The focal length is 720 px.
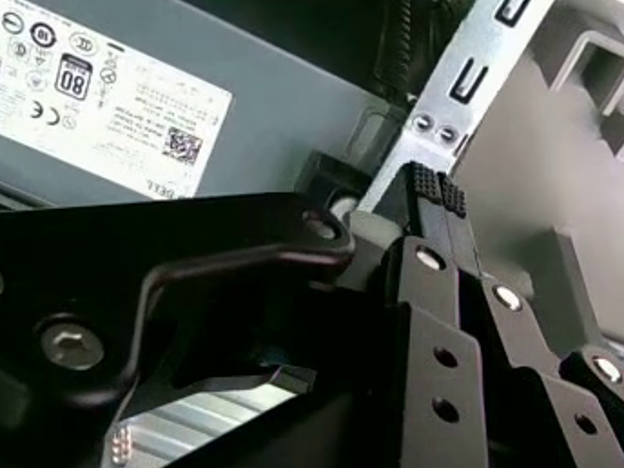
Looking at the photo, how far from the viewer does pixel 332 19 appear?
23.7 centimetres

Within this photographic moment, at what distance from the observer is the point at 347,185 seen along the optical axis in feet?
0.666

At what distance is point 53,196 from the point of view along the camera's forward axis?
0.230 meters

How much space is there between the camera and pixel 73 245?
8.8cm

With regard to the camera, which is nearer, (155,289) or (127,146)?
(155,289)

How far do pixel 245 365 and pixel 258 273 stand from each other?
14 mm

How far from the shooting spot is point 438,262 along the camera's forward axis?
127 millimetres

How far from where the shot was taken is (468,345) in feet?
0.327

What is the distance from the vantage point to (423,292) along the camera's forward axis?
11.3cm

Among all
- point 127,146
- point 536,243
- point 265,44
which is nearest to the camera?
point 265,44

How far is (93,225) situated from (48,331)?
21mm

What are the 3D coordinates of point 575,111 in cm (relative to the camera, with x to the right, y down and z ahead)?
(13.1, -6.1, 34.9)

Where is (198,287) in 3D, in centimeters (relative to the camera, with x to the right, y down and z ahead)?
(-1.5, 0.7, 9.6)

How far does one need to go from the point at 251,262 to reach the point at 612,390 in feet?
0.197

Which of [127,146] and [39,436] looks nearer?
[39,436]

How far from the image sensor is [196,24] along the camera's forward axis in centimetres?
19.6

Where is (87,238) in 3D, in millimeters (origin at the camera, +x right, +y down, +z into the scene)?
(-27, 1, 90)

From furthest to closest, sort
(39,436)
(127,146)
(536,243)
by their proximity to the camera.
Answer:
1. (536,243)
2. (127,146)
3. (39,436)

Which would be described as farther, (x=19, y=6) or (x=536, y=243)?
(x=536, y=243)

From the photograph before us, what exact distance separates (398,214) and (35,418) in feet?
0.318

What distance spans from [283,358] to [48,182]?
0.144m

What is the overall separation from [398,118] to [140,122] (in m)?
0.074

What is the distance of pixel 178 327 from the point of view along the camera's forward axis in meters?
0.098
